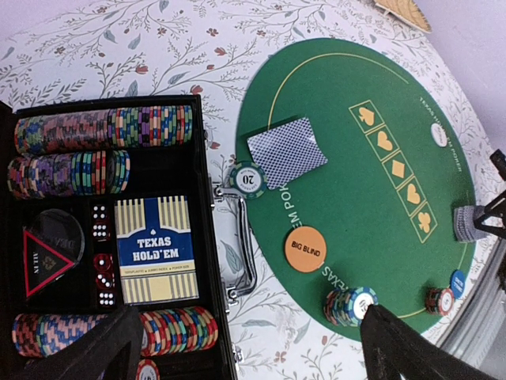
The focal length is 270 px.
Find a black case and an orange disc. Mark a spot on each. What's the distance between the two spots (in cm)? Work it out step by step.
Black case: at (171, 170), depth ≈ 24.5 cm
Orange disc: at (304, 245), depth ≈ 27.6 cm
Difference in the image plane ≈ 15.3 cm
Depth difference = 27.6 − 24.5 = 3.1 cm
Distance = √(difference in the image plane² + depth difference²) = √(15.3² + 3.1²) = 15.6 cm
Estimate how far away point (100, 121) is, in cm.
21.2
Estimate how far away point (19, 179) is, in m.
0.176
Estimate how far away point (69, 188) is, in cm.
19.7
